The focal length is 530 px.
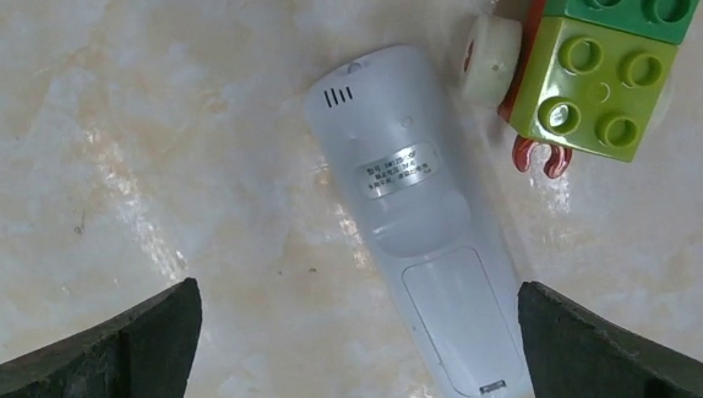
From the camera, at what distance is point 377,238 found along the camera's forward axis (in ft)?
0.610

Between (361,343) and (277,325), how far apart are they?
0.036 metres

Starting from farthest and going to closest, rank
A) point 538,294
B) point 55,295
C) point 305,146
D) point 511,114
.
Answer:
point 55,295, point 305,146, point 511,114, point 538,294

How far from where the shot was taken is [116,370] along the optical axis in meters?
0.099

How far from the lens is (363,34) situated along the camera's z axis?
18.1 centimetres

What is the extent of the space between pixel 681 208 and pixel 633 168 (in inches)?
1.01

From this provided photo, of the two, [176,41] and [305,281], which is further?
[305,281]

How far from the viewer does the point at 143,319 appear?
0.112 metres

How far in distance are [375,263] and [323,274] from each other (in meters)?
0.021

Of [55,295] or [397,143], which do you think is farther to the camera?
[55,295]

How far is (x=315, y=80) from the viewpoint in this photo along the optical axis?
18.7 centimetres

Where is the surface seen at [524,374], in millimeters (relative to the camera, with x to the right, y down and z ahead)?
(67, 67, 199)

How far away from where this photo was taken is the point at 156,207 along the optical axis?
20.7 cm

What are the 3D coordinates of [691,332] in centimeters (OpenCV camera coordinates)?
(13.9, 5.5, 20.8)

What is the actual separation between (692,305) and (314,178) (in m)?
0.159

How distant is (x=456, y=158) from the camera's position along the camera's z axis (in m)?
0.178

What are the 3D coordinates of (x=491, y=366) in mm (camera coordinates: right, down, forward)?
(53, 64, 196)

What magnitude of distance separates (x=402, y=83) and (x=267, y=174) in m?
0.062

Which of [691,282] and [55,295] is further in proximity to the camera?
[55,295]

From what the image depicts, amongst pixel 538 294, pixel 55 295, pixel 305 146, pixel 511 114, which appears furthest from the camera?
pixel 55 295

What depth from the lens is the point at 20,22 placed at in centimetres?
18.9

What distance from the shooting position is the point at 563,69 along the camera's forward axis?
13.5 centimetres

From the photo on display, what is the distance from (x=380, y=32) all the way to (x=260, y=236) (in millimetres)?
88
